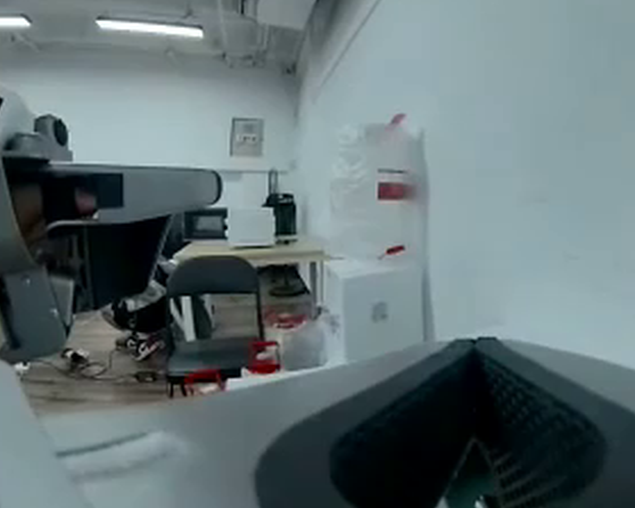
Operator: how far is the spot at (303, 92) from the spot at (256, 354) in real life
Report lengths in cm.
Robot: I get 408.4 cm.
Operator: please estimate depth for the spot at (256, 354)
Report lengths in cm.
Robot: It's roughly 149.7 cm from the lens.
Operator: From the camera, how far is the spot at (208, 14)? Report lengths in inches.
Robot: Its depth is about 161.2 in.
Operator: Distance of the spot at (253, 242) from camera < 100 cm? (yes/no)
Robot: No.
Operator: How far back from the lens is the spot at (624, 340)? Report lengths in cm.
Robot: Somewhere near 44.5 cm.
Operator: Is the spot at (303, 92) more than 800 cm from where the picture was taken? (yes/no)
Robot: No.
